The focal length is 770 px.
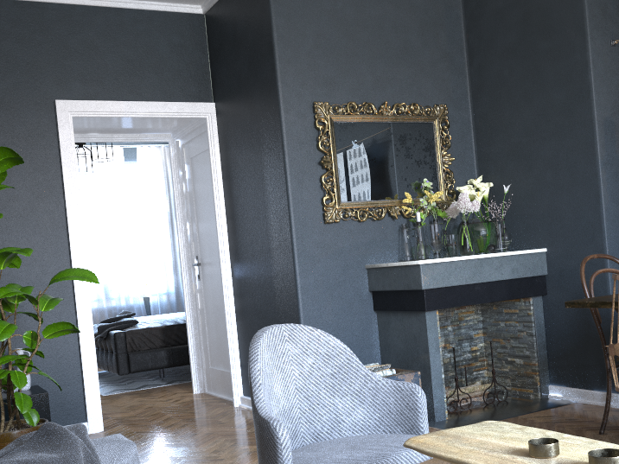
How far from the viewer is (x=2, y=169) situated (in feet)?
13.3

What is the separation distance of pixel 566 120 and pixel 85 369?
3.53 metres

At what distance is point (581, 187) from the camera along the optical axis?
4616 mm

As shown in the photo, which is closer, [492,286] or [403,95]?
[492,286]

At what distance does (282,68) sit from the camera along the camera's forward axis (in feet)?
15.9

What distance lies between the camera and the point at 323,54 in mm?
4977

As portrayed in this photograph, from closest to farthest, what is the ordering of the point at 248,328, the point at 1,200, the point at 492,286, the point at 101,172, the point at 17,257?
the point at 17,257 < the point at 492,286 < the point at 1,200 < the point at 248,328 < the point at 101,172

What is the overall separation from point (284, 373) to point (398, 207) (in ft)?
9.02

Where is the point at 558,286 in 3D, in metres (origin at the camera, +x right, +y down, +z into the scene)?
(1.58, 0.35, 4.82)

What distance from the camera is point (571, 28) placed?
4632mm

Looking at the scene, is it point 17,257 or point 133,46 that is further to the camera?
point 133,46

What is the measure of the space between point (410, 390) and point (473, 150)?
3249 mm

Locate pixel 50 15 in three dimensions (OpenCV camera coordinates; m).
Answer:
(-1.76, -1.46, 5.35)

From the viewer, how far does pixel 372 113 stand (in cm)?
511

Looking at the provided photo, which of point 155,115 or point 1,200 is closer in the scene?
point 1,200

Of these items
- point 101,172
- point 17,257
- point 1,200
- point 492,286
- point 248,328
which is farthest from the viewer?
point 101,172

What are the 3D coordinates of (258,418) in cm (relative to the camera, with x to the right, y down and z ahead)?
(-15, 54, 221)

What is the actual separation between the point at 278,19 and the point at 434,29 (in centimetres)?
119

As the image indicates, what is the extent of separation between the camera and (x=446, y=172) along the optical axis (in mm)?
5349

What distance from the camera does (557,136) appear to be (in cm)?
477

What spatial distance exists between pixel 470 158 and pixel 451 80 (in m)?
0.56

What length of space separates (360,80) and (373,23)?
0.41 meters

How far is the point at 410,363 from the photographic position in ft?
15.4
